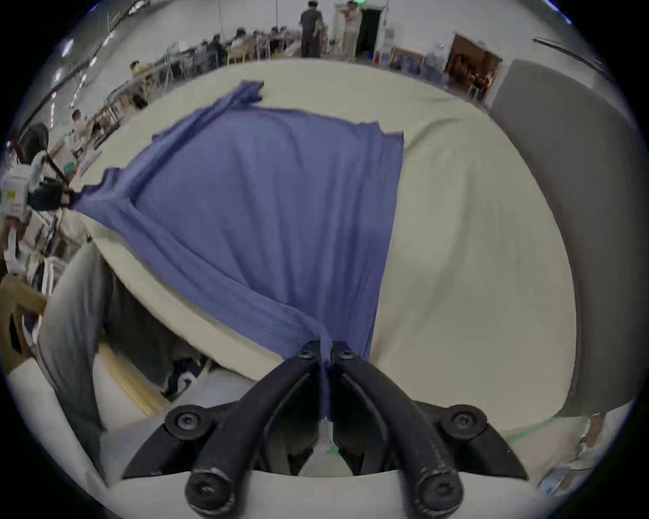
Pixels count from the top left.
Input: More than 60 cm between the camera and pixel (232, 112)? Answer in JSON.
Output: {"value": false}
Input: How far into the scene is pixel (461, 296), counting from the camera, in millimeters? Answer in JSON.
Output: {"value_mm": 183}
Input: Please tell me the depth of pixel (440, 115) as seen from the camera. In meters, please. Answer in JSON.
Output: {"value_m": 0.402}
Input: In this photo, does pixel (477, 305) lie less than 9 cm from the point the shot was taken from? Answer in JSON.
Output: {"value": false}
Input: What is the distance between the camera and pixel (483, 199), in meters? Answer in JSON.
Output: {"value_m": 0.242}
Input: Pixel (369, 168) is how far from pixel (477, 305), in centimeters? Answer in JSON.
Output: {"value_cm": 23.0}
